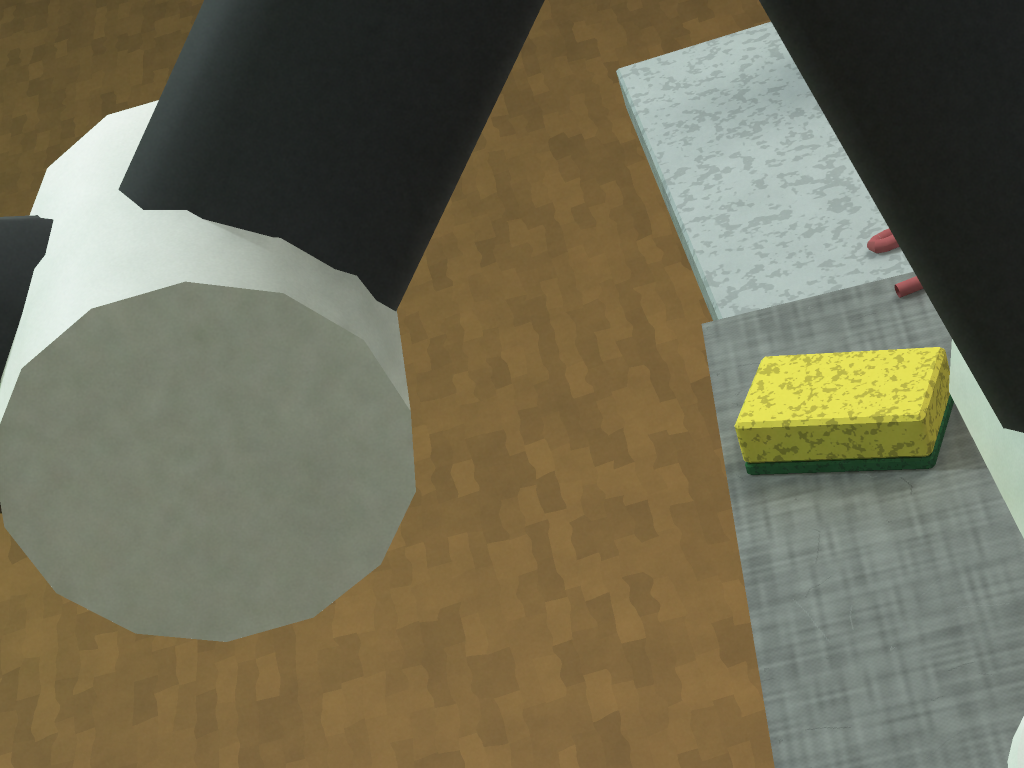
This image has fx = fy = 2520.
Input: From where the camera stands, is the sponge at (846, 412) or the point at (448, 619) closer? Reply in plain English.
Output: Depth-wise, of the sponge at (846, 412) and the point at (448, 619), the nearer is the sponge at (846, 412).
Input: What's the camera's distance to the point at (201, 390) in cm? Reply in plain English.
Output: The estimated depth of the point at (201, 390) from the camera is 60.3 cm.
Input: I need to know: is the point at (674, 559) over 100 cm from the camera? Yes or no?
Output: yes
Input: Give the 3D distance separating the point at (7, 283) and the sponge at (846, 412). [cm] Reply in plain English.
Output: The sponge at (846, 412) lies at a distance from the point at (7, 283) of about 52.8 cm.
Input: Which is nearest the camera out of the point at (892, 9) and the point at (944, 407)? Reply in plain English.
Output: Of the two, the point at (892, 9) and the point at (944, 407), the one nearest the camera is the point at (892, 9).
